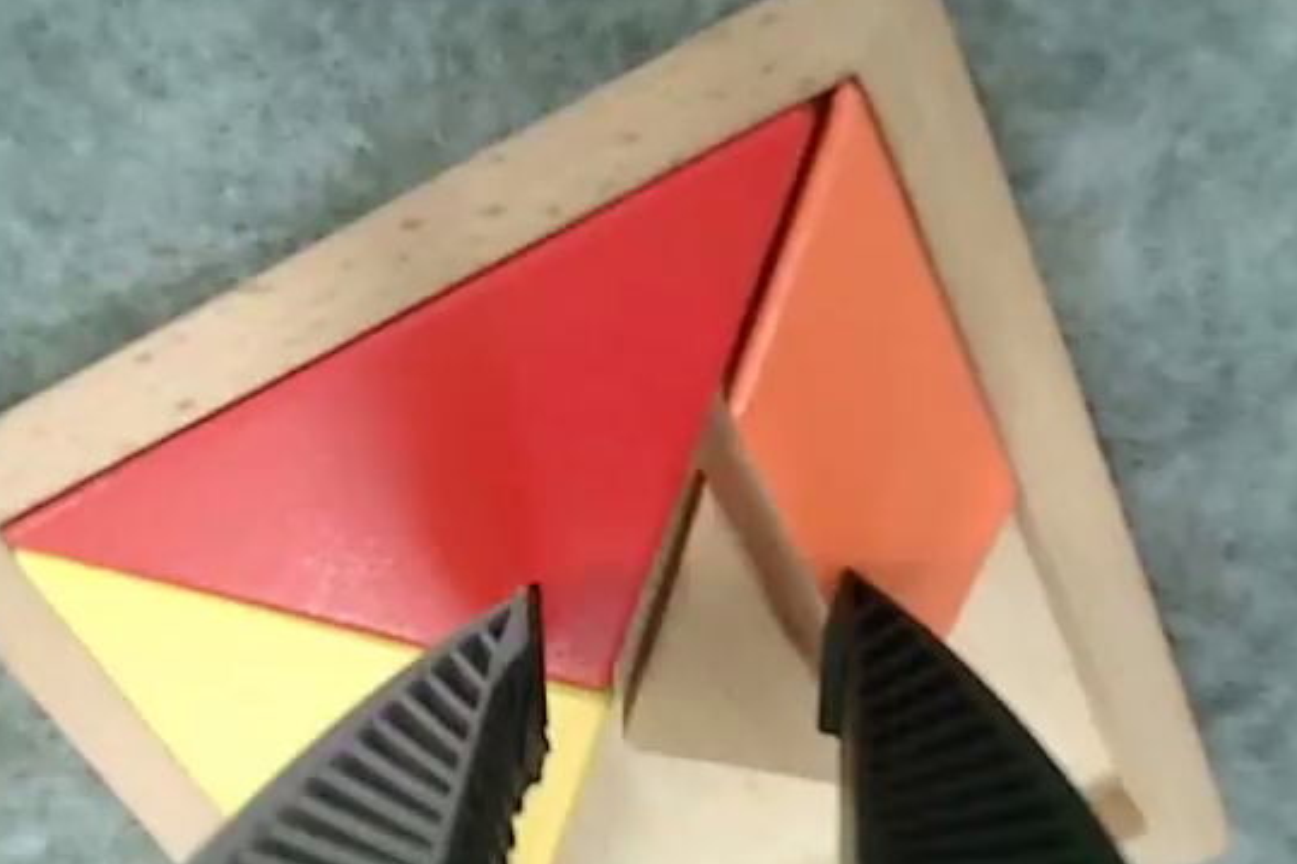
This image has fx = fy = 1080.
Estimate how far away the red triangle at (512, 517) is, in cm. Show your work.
Real size ~ 4.9 cm
Endpoints: (406, 315), (600, 684)
Size in pixels = sqrt((600 - 406)**2 + (684 - 315)**2) = 417 px
Distance from the camera = focal length * real size / size in pixels = 1080 * 4.9 / 417 = 12.7 cm
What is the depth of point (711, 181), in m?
0.11
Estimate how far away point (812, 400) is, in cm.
11.9
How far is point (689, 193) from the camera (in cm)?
11.0
